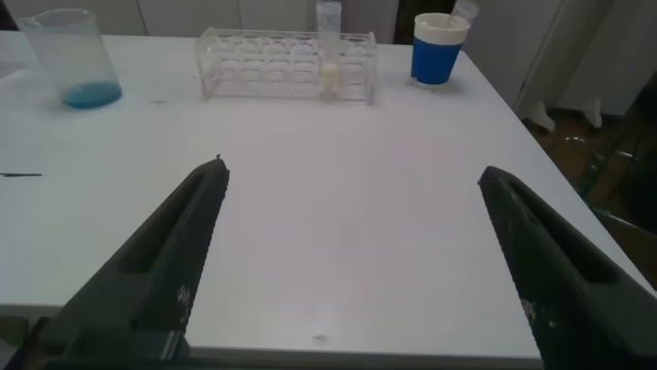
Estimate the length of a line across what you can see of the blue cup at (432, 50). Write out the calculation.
Physical span ≈ 6.1 cm
Edges: (413, 49), (457, 52)
Apparent span = sqrt((457 - 413)^2 + (52 - 49)^2) = 44 px
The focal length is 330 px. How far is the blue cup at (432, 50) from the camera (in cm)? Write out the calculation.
Distance = focal length * physical span / apparent span = 330 * 6.1 / 44 = 45.7 cm
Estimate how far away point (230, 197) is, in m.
0.320
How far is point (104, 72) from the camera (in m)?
0.431
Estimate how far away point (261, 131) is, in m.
0.409
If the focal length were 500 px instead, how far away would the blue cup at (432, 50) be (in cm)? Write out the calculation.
Distance = focal length * physical span / apparent span = 500 * 6.1 / 44 = 69.3 cm
